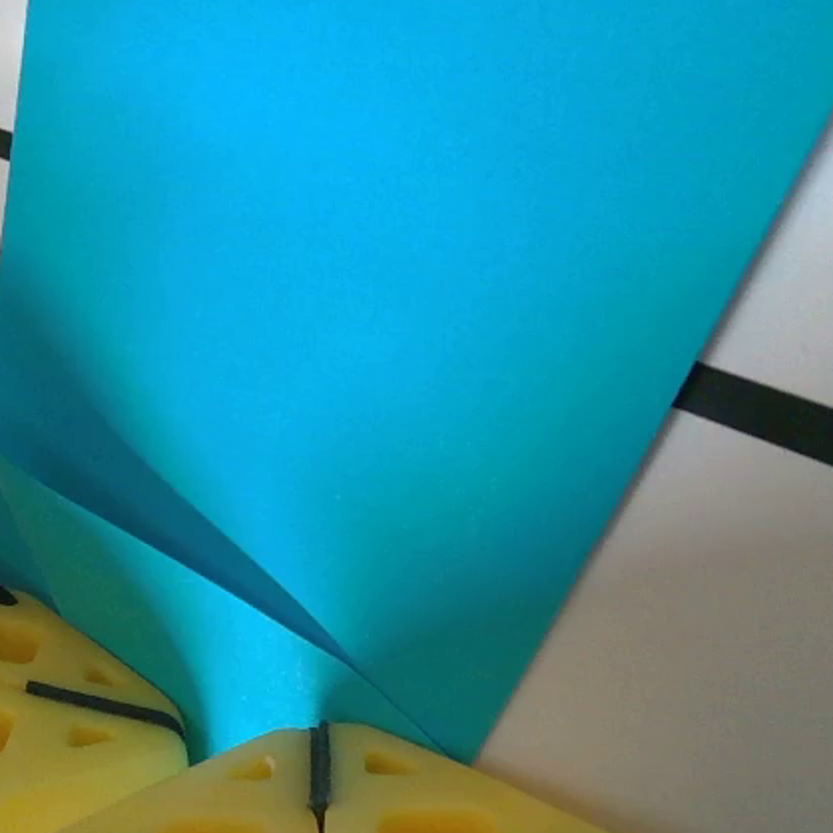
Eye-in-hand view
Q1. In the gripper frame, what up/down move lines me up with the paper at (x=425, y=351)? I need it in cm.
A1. 4.9 centimeters up

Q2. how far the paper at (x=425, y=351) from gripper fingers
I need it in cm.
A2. 5.1 centimeters

